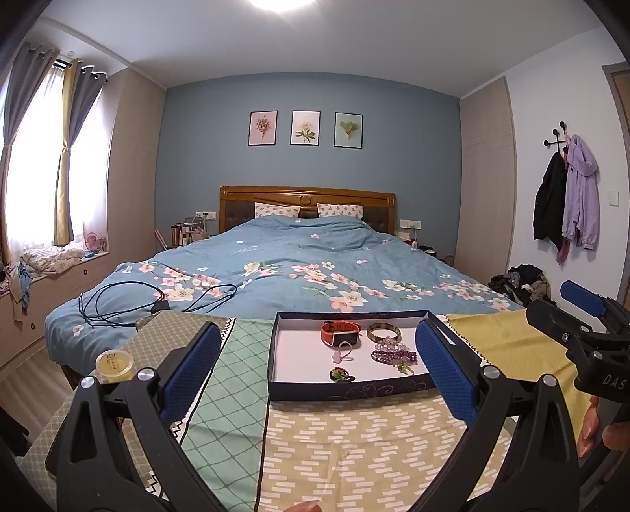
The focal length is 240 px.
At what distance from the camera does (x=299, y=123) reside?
90.13 inches

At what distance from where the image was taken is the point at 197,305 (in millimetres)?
694

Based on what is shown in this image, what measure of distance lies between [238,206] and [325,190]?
897 mm

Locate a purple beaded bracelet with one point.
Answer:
[393, 355]

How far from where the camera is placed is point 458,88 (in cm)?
193.4

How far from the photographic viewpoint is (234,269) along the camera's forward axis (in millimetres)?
1021

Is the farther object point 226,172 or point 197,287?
point 226,172

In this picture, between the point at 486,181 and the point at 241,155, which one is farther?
the point at 241,155

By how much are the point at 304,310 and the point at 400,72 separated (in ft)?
8.697

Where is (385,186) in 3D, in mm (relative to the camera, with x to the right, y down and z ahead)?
(713, -717, 2435)

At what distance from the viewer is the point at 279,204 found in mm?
2343

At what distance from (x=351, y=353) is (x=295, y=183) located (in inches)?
89.18

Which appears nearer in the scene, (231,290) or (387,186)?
(231,290)

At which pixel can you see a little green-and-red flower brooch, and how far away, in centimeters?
(341,374), 29.4 centimeters

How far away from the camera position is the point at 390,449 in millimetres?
177

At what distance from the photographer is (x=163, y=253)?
1156mm

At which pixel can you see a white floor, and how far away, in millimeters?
(284,346), 367 millimeters

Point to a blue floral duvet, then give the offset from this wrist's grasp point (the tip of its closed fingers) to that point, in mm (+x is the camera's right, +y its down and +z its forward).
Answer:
(284, 260), offset (-144, -6, 902)

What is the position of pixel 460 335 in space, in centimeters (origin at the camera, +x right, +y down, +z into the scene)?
(27.9, 16.0, 39.8)

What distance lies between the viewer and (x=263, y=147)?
2340mm

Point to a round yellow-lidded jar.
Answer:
(115,363)

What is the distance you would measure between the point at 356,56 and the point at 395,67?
44.0 cm

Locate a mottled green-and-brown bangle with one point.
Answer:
(384, 333)
